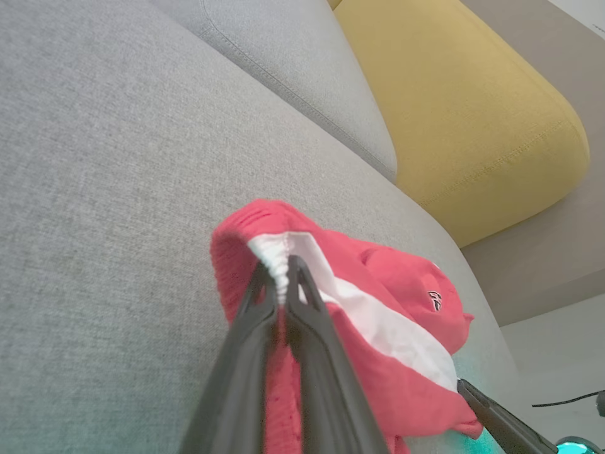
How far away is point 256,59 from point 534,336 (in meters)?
1.087

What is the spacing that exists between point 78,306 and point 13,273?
2.3 centimetres

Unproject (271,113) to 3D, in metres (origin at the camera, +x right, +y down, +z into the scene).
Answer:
(-0.030, -0.111, 0.307)

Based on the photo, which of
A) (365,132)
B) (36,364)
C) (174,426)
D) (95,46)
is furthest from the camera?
(365,132)

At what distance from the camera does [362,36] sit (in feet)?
3.679

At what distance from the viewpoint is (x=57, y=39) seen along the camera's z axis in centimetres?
15.5

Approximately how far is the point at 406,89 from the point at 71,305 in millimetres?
961

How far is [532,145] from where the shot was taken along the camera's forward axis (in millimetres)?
662

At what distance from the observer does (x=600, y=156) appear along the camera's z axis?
2.608ft

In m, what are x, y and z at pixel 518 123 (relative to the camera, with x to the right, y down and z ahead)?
(0.447, -0.214, 0.665)

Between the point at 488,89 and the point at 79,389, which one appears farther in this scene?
the point at 488,89

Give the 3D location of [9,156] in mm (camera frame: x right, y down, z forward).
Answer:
(-113, -28, 109)

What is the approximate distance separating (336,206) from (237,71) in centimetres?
17.4

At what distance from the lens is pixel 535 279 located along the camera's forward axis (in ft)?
2.626

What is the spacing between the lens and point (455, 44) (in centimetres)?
83.6

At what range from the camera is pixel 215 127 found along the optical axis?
215 millimetres

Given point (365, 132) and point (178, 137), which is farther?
point (365, 132)

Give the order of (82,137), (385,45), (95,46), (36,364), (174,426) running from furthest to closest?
(385,45) → (95,46) → (82,137) → (174,426) → (36,364)

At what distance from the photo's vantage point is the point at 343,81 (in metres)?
0.717

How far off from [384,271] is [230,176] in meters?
0.116

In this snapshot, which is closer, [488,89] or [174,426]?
[174,426]

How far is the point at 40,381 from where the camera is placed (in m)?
0.086

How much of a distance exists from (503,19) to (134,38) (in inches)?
53.20
